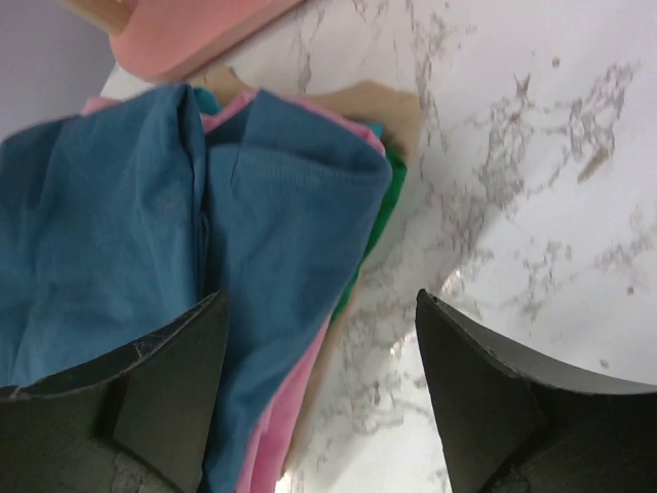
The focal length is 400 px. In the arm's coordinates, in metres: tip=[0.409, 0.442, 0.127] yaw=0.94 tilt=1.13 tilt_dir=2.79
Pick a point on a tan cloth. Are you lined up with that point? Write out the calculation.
Tan cloth: at (365, 102)
Spot straight below the gripper: (411, 310)
Error right in the image ≈ -0.020 m
Error up in the image ≈ 0.136 m
Image right, in the arm's axes = (cos(yaw), sin(yaw)) = (cos(0.94), sin(0.94)) = (0.590, 0.808)
Image up, in the arm's axes = (-sin(yaw), cos(yaw)) = (-0.808, 0.590)
Move = error right · image right + error up · image up = -0.020 · (0.590, 0.808) + 0.136 · (-0.808, 0.590) = (-0.122, 0.064) m
Target = tip + move = (0.409, 0.442) + (-0.122, 0.064) = (0.287, 0.506) m
Length of the move = √((-0.122)² + 0.064²) = 0.138 m
Lined up (within 0.02 m)? 0.138 ≥ 0.02, so no
